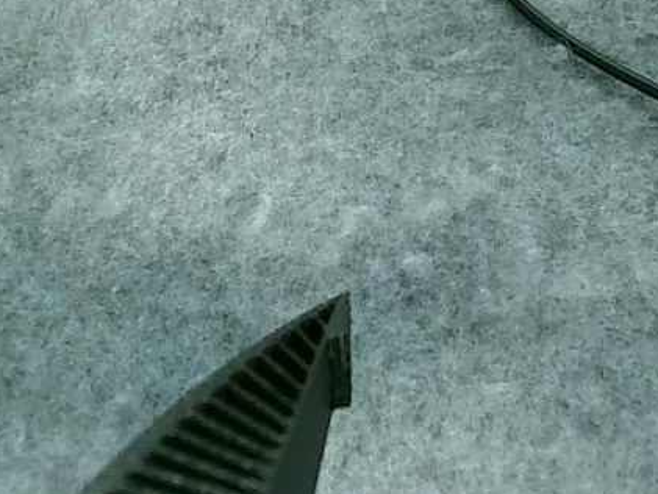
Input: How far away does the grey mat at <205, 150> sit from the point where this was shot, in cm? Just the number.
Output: 18.7
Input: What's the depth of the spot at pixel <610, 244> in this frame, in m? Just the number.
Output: 0.165
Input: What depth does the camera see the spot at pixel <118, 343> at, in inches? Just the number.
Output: 7.1
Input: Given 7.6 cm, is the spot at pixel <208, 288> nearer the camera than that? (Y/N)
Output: N
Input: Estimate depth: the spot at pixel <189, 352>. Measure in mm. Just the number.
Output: 178
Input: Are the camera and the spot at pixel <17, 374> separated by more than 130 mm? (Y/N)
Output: Y
